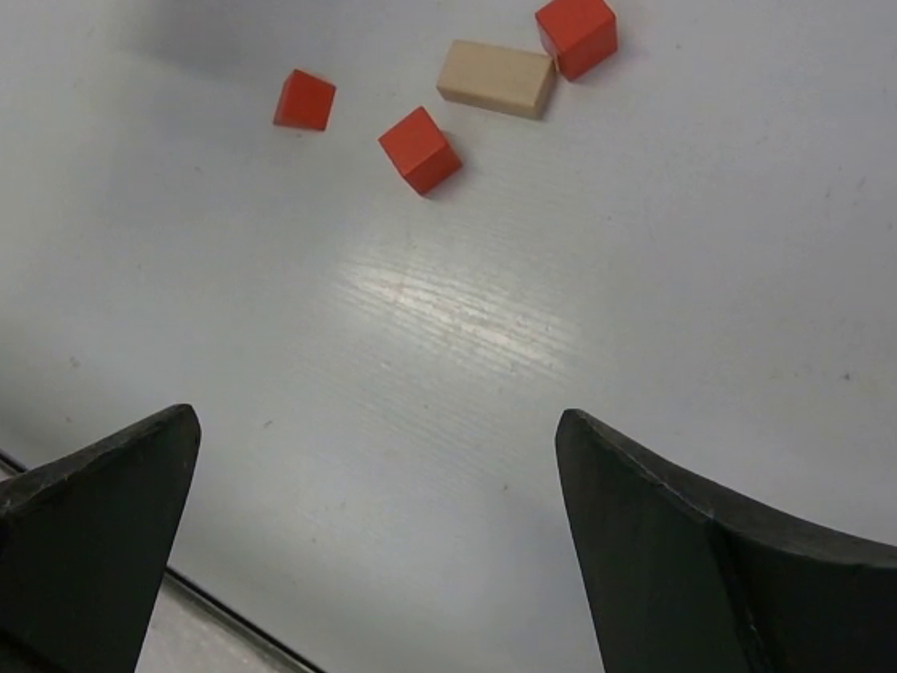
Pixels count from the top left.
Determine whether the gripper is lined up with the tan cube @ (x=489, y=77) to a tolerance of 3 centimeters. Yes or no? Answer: no
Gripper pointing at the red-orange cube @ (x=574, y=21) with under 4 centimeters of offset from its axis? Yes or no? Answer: no
